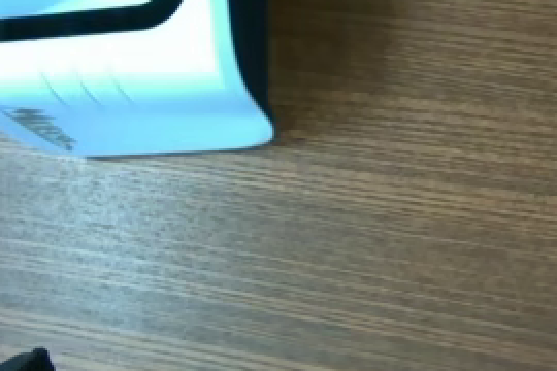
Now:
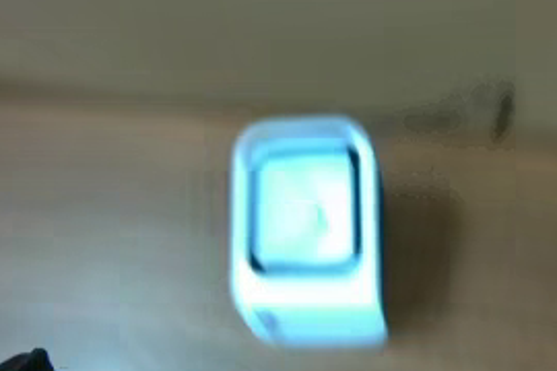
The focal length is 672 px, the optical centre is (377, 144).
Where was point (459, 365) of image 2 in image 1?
[411, 179]
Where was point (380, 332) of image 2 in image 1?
[257, 128]
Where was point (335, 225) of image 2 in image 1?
out of view
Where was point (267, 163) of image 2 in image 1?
out of view
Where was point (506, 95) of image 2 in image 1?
out of view
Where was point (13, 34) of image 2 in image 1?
out of view
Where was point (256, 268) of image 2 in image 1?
out of view
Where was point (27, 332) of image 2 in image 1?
out of view
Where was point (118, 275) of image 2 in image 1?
out of view
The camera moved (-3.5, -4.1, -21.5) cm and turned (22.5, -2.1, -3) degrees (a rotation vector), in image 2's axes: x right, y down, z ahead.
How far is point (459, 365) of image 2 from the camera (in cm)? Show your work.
Match in image 1: (411, 179)
Lens distortion: small
Corrected for the turn = (411, 179) rotated by (-22.5, 2.1, 3) degrees = (431, 467)
Shift in y = 467 - 365 = 102 px
Pixels from centre = 467 - 144 = 323 px
Depth = (focal length × move down - pixels from centre × move ahead) / shift = (672 × (-4.1) - 323 × (-21.5)) / 102 = (-2755.2 - (-6944.5)) / 102 = 4189.3 / 102 = 41.1 cm
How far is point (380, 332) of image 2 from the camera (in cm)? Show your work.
Match in image 1: (257, 128)
Lens distortion: small
Corrected for the turn = (257, 128) rotated by (-22.5, 2.1, 3) degrees = (269, 397)
Shift in x = 269 - 380 = -111 px
Pixels from centre = 269 - 377 = -108 px
Depth = (focal length × move right - pixels from centre × move ahead) / shift = (672 × (-3.5) - (-108) × (-21.5)) / (-111) = (-2352 - 2322) / (-111) = -4674 / (-111) = 42.1 cm
